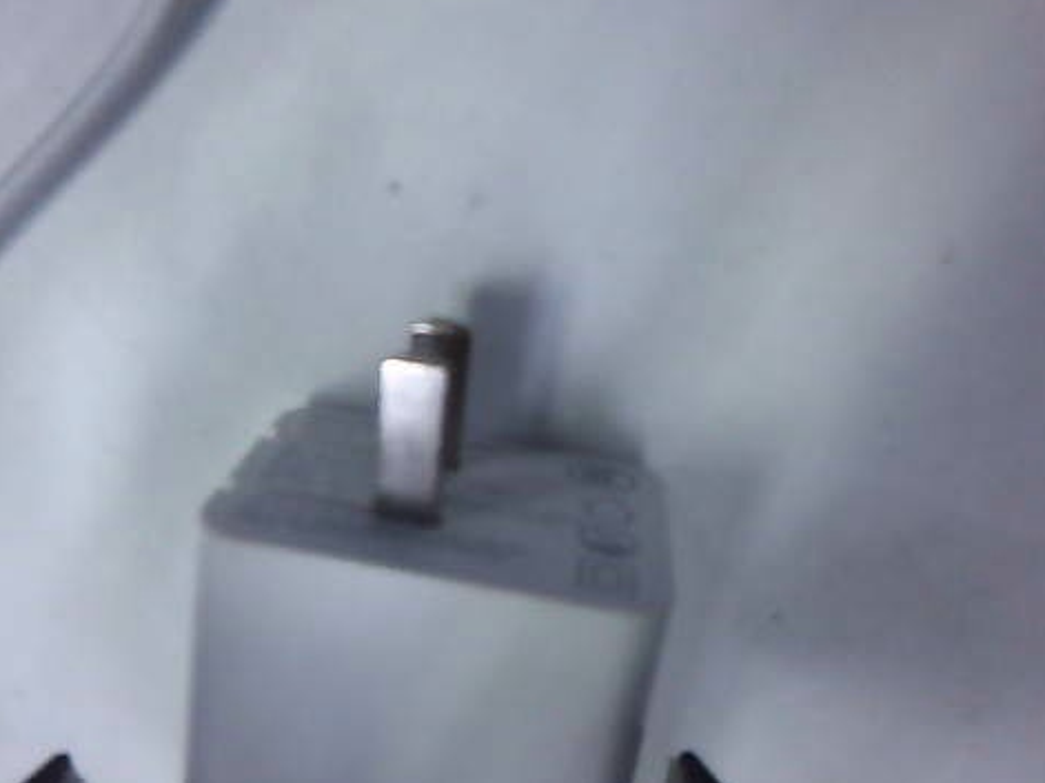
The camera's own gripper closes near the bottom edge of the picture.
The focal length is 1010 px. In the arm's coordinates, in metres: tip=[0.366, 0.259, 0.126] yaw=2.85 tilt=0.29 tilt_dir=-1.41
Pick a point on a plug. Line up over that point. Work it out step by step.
Plug: pixel (429, 613)
Where the gripper would land: (375, 759)
Error right in the image ≈ 0.006 m
Error up in the image ≈ 0.018 m
Image right, in the arm's axes = (cos(yaw), sin(yaw)) = (cos(2.85), sin(2.85)) = (-0.958, 0.287)
Image up, in the arm's axes = (-sin(yaw), cos(yaw)) = (-0.287, -0.958)
Move = error right · image right + error up · image up = 0.006 · (-0.958, 0.287) + 0.018 · (-0.287, -0.958) = (-0.011, -0.016) m
Target = tip + move = (0.366, 0.259) + (-0.011, -0.016) = (0.355, 0.243) m
Length of the move = √((-0.011)² + (-0.016)²) = 0.019 m
Lined up before the move (within 0.02 m)? 0.019 < 0.02, so yes
